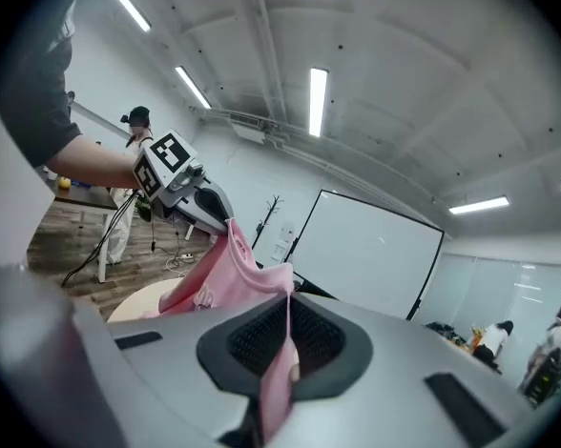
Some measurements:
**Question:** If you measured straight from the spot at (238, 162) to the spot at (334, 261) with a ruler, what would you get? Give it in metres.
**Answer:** 3.64 metres

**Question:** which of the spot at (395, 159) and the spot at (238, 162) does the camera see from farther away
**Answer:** The spot at (238, 162)

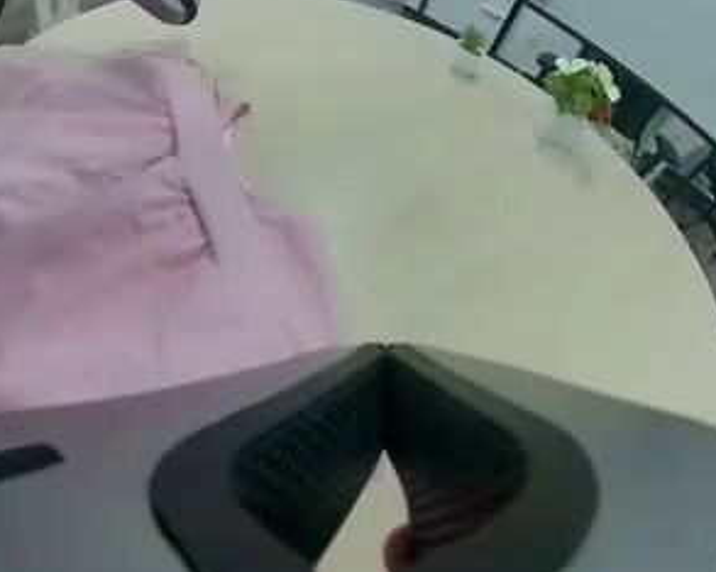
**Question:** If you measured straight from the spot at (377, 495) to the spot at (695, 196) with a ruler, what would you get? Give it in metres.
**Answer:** 3.39 metres

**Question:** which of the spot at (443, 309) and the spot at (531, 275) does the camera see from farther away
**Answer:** The spot at (531, 275)

